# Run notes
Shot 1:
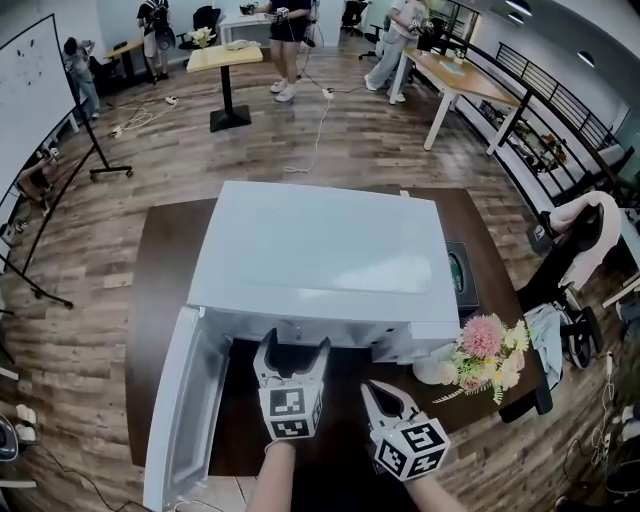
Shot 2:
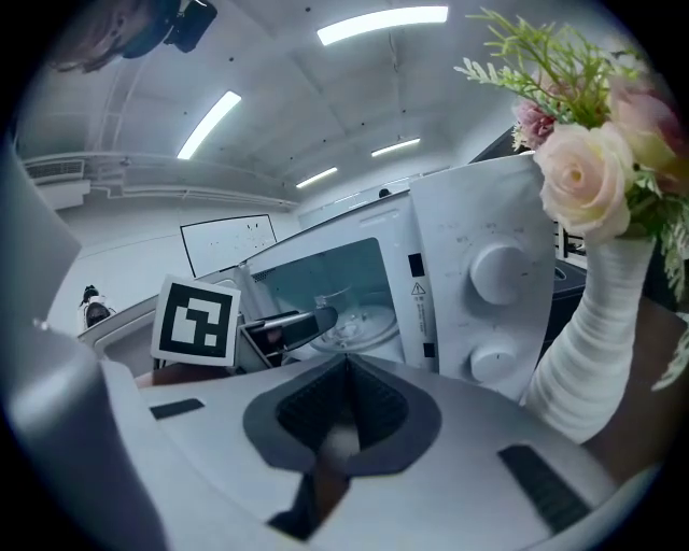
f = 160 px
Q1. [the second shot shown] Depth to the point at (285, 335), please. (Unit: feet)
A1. 0.5 feet

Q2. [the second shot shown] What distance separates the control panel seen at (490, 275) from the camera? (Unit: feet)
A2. 0.3 feet

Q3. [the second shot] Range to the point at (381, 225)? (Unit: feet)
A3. 0.5 feet

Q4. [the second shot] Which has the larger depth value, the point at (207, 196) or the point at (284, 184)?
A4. The point at (284, 184)

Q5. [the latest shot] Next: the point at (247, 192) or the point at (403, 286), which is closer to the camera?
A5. The point at (403, 286)

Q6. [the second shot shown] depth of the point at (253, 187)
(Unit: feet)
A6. 11.6 feet

